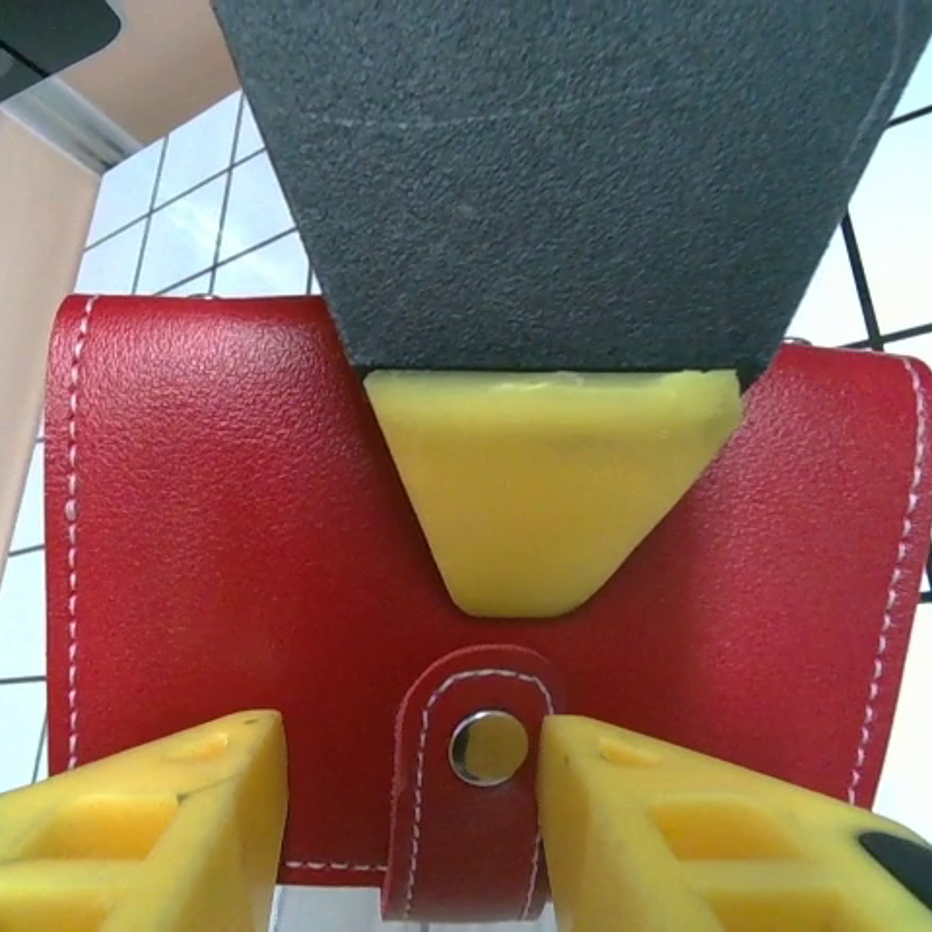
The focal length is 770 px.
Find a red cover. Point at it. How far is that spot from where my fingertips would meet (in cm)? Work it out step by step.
Where the fingertips would meet: pixel (413, 750), depth ≈ 9.4 cm
Red cover: pixel (239, 562), depth ≈ 9.0 cm
Ahead = object depth − fingertip depth = 9.0 − 9.4 = -0.4 cm
Right of the fingertips ≈ -2.0 cm
Down from the fingertips ≈ -2.4 cm
Distance = √(ahead² + right² + down²) = √((-0.4)² + (-2.0)² + (-2.4)²) = 3.1 cm
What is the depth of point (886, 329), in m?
0.293
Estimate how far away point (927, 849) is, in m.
0.061
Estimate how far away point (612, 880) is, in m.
0.063
